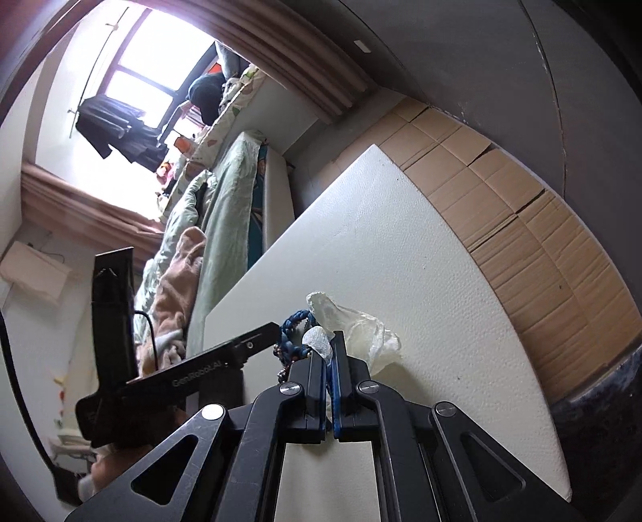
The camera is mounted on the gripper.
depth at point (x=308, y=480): 16cm.
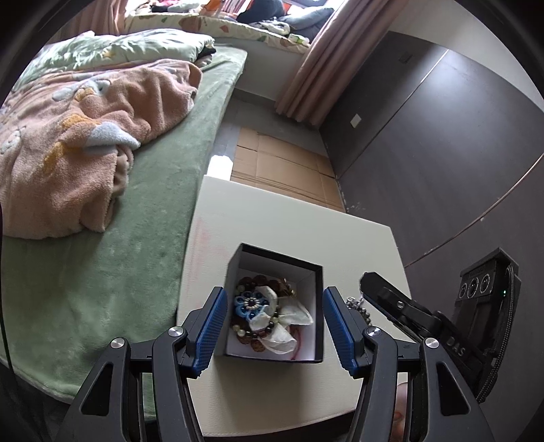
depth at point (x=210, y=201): 29cm.
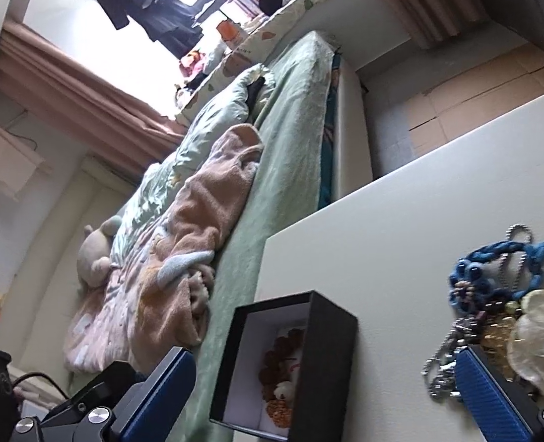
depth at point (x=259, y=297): 37cm.
